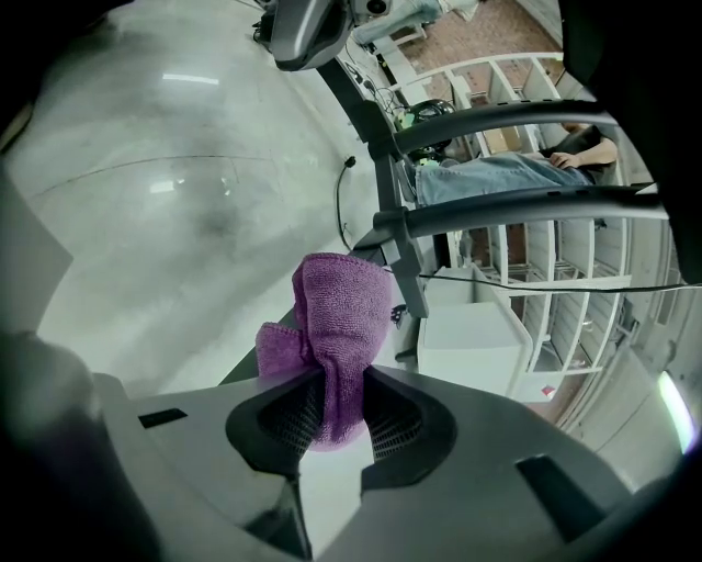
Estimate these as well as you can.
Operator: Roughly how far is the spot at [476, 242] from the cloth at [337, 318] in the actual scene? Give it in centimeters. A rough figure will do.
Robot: 217 cm
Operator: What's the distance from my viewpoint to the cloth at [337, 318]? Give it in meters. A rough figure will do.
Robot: 0.09 m
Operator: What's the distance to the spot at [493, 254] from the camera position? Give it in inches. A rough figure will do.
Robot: 58 in
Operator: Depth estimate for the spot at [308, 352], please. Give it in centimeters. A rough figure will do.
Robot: 10 cm
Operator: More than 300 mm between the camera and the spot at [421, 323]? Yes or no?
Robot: yes
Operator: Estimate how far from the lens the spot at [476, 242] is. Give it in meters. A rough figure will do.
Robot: 1.60 m
